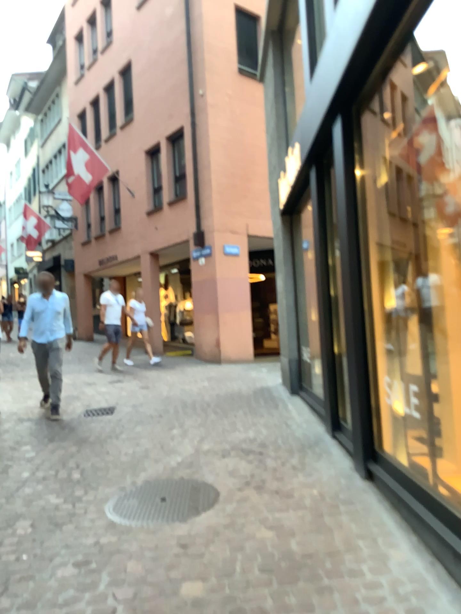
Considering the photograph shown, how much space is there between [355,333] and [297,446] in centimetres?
122

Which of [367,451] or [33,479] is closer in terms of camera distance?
[367,451]

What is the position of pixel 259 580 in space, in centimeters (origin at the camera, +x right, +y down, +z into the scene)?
(13, 122, 221)

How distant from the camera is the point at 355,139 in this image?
3416 millimetres

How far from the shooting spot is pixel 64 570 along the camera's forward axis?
7.86 ft

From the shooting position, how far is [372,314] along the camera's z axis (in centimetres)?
317

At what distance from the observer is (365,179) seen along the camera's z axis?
11.3 feet

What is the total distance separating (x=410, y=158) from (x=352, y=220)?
599 millimetres

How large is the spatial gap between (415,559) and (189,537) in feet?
3.64

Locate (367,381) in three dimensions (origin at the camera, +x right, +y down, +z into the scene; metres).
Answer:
(0.90, 0.53, 3.31)

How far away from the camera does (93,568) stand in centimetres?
240

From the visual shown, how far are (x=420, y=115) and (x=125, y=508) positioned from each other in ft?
10.6

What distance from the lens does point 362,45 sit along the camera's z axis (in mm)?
2879

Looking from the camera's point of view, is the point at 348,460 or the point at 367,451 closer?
the point at 367,451

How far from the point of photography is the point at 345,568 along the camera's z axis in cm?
225

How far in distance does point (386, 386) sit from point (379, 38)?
76.2 inches

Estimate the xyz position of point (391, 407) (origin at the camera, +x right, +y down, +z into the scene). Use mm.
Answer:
(912, 606, 2867)

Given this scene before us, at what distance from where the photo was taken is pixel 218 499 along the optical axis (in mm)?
3133

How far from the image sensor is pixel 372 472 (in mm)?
3113

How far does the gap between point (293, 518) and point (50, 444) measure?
8.71 ft
